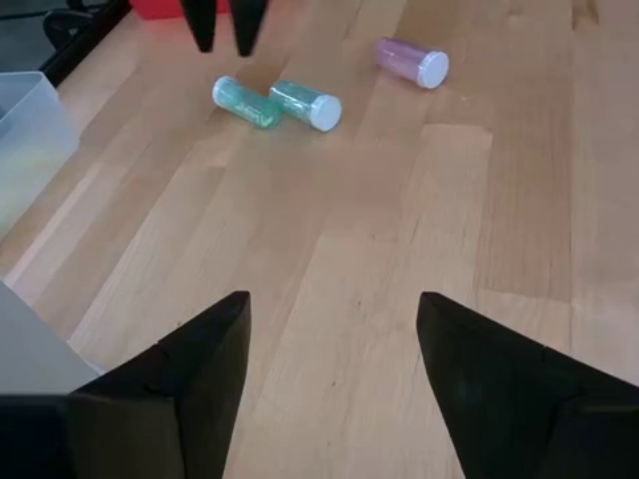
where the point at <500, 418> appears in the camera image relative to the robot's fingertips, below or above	below
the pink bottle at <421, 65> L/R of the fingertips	right
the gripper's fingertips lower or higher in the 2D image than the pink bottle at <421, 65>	lower
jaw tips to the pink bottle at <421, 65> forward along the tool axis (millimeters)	265
